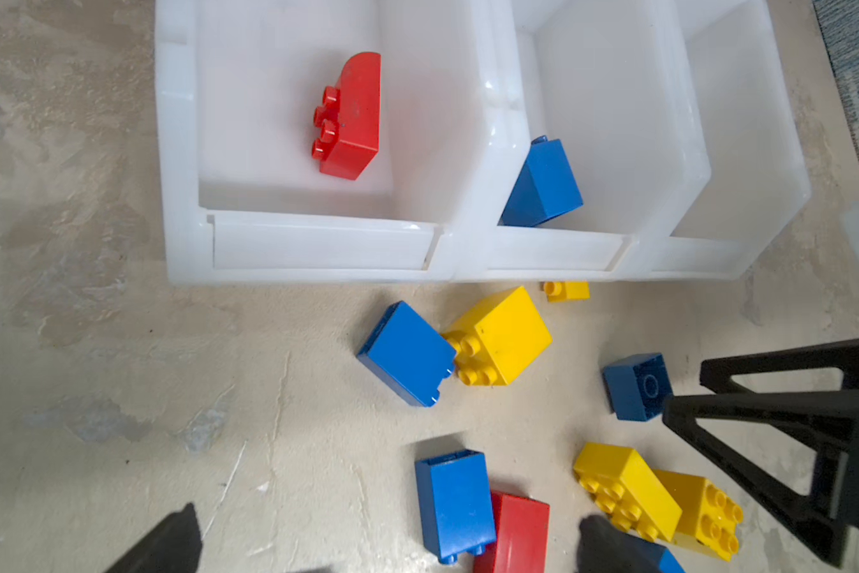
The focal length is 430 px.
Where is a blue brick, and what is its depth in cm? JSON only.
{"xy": [450, 476], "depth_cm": 20.3}
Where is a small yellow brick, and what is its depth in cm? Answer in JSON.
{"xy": [501, 335], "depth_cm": 21.0}
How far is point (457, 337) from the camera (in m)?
0.221
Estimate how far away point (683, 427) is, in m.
0.227
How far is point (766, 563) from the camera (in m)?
0.312
